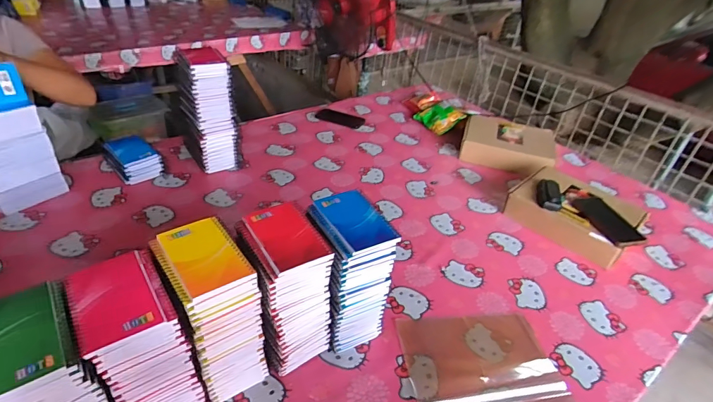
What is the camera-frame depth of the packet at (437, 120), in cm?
140.2
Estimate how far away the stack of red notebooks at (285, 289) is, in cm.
63.5
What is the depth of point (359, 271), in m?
0.627
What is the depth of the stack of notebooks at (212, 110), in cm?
106.3
